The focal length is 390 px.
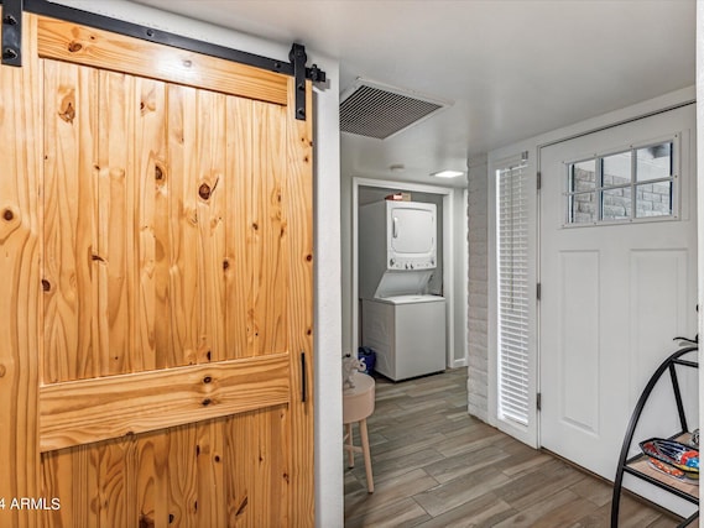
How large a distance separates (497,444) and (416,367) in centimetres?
151

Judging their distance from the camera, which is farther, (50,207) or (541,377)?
(541,377)

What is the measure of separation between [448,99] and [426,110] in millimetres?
143

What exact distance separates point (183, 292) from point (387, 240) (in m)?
2.97

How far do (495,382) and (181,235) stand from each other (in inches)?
103

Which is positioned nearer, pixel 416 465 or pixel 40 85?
pixel 40 85

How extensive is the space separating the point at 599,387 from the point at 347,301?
238cm

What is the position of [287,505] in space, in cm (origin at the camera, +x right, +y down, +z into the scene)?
(-24, 92, 152)

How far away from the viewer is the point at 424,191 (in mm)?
4573

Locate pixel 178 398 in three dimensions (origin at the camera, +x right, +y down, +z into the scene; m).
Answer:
(-0.58, 0.45, 1.34)

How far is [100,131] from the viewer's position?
1.25m

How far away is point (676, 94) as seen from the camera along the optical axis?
193 cm

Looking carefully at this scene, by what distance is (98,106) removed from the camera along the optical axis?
1.24m

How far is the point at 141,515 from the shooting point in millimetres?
1304

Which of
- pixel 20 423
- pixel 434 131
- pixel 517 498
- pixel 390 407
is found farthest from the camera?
pixel 390 407

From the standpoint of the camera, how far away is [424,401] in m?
3.67

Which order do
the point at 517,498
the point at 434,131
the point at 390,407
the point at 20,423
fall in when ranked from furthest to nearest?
the point at 390,407, the point at 434,131, the point at 517,498, the point at 20,423

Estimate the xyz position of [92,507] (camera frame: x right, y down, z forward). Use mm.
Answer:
(-797, 749, 1243)

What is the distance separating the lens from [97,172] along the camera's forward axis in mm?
1243

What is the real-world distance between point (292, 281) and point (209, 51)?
86cm

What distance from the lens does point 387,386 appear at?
409cm

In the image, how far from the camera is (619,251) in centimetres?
220

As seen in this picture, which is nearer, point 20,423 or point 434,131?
point 20,423
